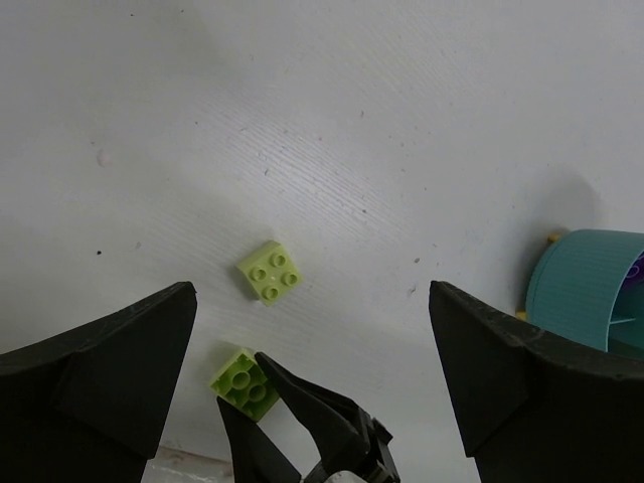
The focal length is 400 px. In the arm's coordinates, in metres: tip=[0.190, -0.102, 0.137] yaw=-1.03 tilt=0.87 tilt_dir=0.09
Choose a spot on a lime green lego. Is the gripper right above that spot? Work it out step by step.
Lime green lego: pixel (269, 269)
Going straight down, the gripper lands at: (226, 248)
Error right in the image ≈ 0.024 m
Error up in the image ≈ -0.013 m
Image right, in the arm's axes = (cos(yaw), sin(yaw)) = (cos(-1.03), sin(-1.03)) = (0.515, -0.857)
Image up, in the arm's axes = (-sin(yaw), cos(yaw)) = (0.857, 0.515)
Move = error right · image right + error up · image up = 0.024 · (0.515, -0.857) + (-0.013) · (0.857, 0.515) = (0.001, -0.027) m
New position = tip + move = (0.190, -0.102) + (0.001, -0.027) = (0.191, -0.129) m
Length of the move = √(0.001² + (-0.027)²) = 0.027 m
Lined up (within 0.02 m)? 0.027 ≥ 0.02, so no
